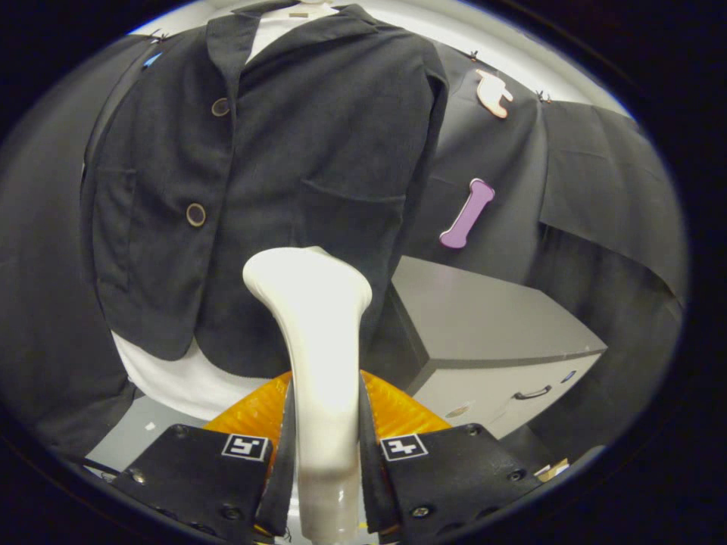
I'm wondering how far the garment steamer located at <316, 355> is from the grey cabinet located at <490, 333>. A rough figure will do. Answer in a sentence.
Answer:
The Euclidean distance from the grey cabinet located at <490, 333> to the garment steamer located at <316, 355> measures 23 cm.
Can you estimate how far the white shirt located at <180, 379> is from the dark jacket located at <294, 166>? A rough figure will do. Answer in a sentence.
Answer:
The real-world distance between the dark jacket located at <294, 166> and the white shirt located at <180, 379> is approximately 32 cm.
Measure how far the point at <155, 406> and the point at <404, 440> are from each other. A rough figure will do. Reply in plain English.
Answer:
Straight-line distance, the point at <155, 406> to the point at <404, 440>: 139 cm.
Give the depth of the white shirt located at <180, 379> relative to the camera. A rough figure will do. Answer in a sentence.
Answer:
From the viewpoint of this photo, the white shirt located at <180, 379> is 22 cm away.
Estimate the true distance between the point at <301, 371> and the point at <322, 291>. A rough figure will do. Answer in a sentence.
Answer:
The estimated distance from the point at <322, 291> to the point at <301, 371> is 5 cm.
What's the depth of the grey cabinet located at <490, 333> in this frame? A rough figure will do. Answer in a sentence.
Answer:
The distance from the camera to the grey cabinet located at <490, 333> is 26 cm.
